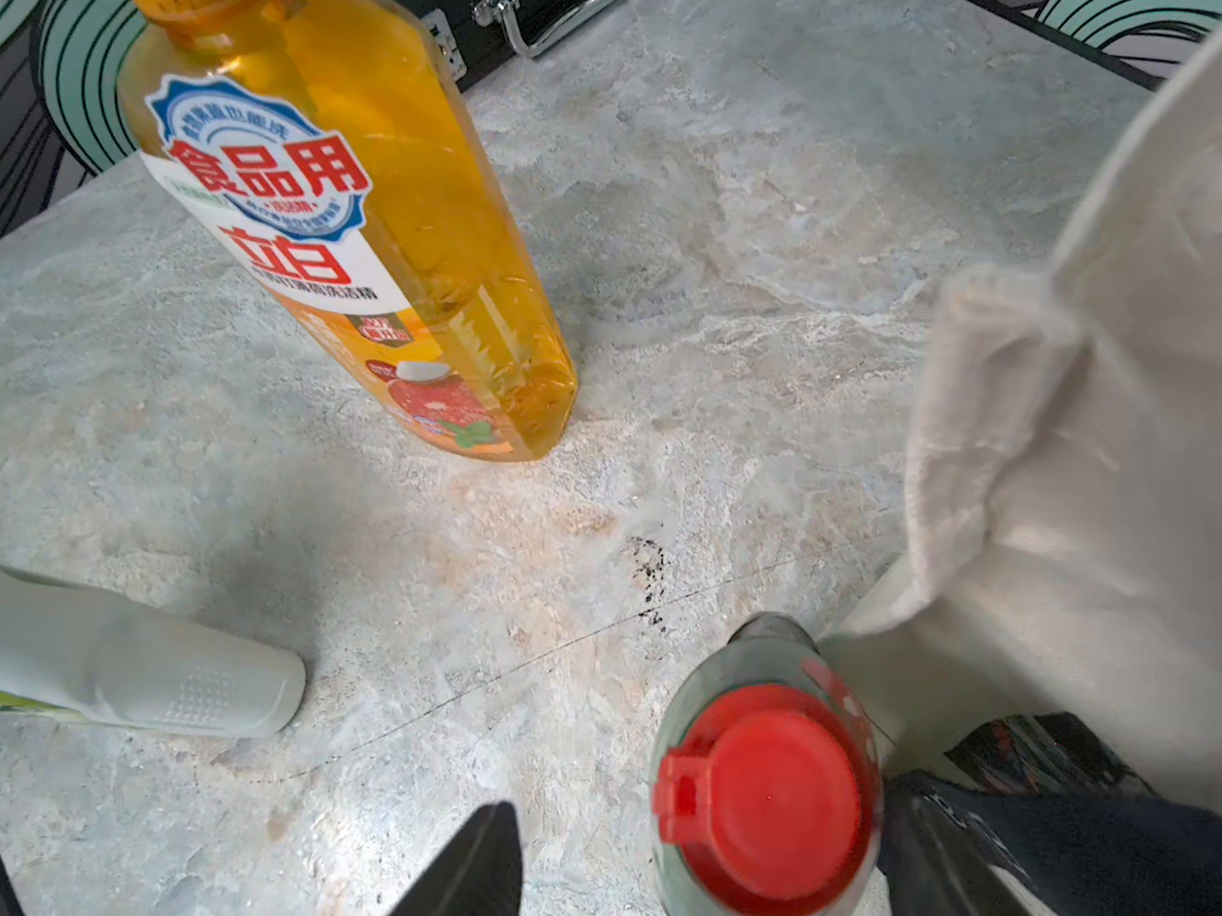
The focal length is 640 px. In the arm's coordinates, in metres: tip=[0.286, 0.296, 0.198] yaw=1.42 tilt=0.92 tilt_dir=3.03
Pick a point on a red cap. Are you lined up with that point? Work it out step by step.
Red cap: at (760, 787)
Going straight down, the gripper lands at: (695, 840)
Error right in the image ≈ 0.009 m
Error up in the image ≈ 0.006 m
Image right, in the arm's axes = (cos(yaw), sin(yaw)) = (cos(1.42), sin(1.42)) = (0.150, 0.989)
Image up, in the arm's axes = (-sin(yaw), cos(yaw)) = (-0.989, 0.150)
Move = error right · image right + error up · image up = 0.009 · (0.150, 0.989) + 0.006 · (-0.989, 0.150) = (-0.005, 0.010) m
New position = tip + move = (0.286, 0.296) + (-0.005, 0.010) = (0.281, 0.306) m
Length of the move = √((-0.005)² + 0.010²) = 0.011 m
Lined up (within 0.02 m)? 0.011 < 0.02, so yes
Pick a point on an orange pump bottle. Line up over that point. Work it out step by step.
Orange pump bottle: at (297, 119)
Going straight down, the gripper lands at: (695, 840)
Error right in the image ≈ -0.102 m
Error up in the image ≈ 0.150 m
Image right, in the arm's axes = (cos(yaw), sin(yaw)) = (cos(1.42), sin(1.42)) = (0.150, 0.989)
Image up, in the arm's axes = (-sin(yaw), cos(yaw)) = (-0.989, 0.150)
Move = error right · image right + error up · image up = -0.102 · (0.150, 0.989) + 0.150 · (-0.989, 0.150) = (-0.164, -0.078) m
New position = tip + move = (0.286, 0.296) + (-0.164, -0.078) = (0.122, 0.218) m
Length of the move = √((-0.164)² + (-0.078)²) = 0.182 m
Lined up before the move (within 0.02 m)? 0.182 ≥ 0.02, so no
